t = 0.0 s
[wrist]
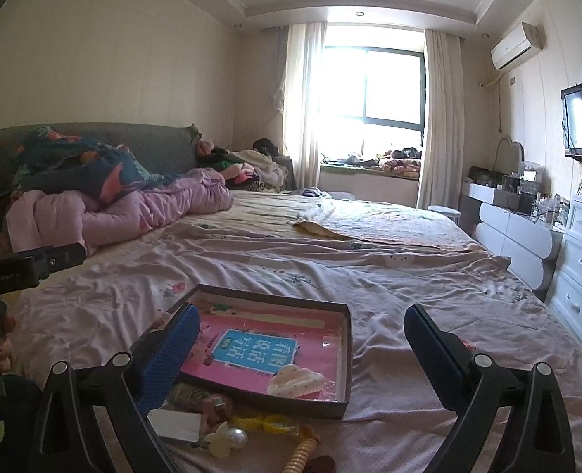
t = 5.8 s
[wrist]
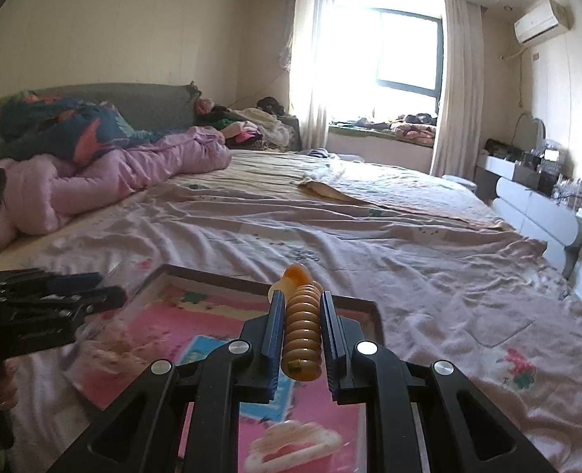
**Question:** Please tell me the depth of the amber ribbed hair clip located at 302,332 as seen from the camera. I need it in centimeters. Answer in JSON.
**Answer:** {"answer_cm": 10}

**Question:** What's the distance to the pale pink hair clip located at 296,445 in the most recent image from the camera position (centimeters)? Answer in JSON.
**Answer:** {"answer_cm": 14}

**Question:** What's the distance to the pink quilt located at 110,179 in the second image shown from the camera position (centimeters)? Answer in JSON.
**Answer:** {"answer_cm": 66}

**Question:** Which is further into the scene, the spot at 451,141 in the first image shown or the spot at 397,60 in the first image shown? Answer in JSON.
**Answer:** {"answer": "spot at 397,60 in the first image shown"}

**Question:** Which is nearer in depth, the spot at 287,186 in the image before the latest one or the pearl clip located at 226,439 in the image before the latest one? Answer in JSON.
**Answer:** {"answer": "pearl clip located at 226,439 in the image before the latest one"}

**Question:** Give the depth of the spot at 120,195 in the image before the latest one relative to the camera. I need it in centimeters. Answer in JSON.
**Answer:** {"answer_cm": 84}

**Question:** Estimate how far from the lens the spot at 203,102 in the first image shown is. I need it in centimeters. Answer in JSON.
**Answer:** {"answer_cm": 249}

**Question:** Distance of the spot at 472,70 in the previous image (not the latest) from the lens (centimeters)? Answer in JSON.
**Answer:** {"answer_cm": 200}

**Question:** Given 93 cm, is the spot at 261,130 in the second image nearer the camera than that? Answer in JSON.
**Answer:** {"answer": false}

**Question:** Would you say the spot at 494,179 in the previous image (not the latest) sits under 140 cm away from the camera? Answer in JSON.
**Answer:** {"answer": false}

